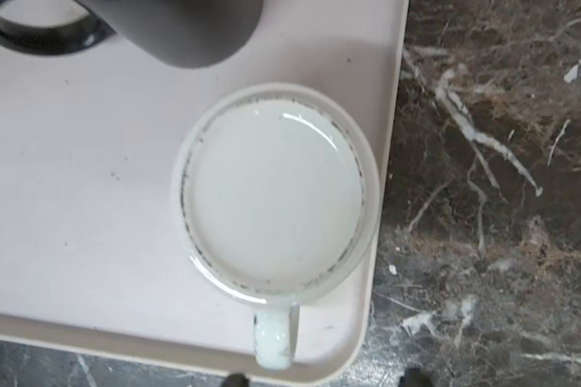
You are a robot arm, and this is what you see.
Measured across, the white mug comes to 7.7 cm.
